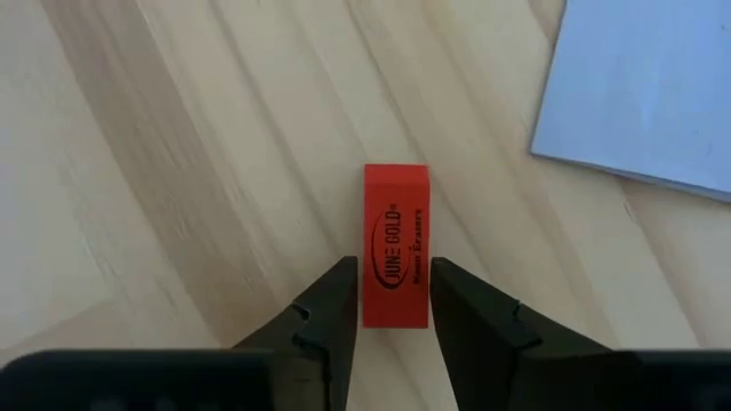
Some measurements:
[INFO] the tiny red eraser located at (396, 228) approach depth from fingertips: 0.7 centimeters.
[INFO] remaining end effector advance to the pale blue notepad located at (651, 91): 3.8 centimeters.
[INFO] the pale blue notepad located at (651, 91) L/R of the fingertips: Right.
[INFO] TCP aim correction toward the tiny red eraser located at (396, 228): Left 0.0 centimeters, then up 1.1 centimeters.
[INFO] Image vertical correction to aim the fingers at the pale blue notepad located at (651, 91): Up.
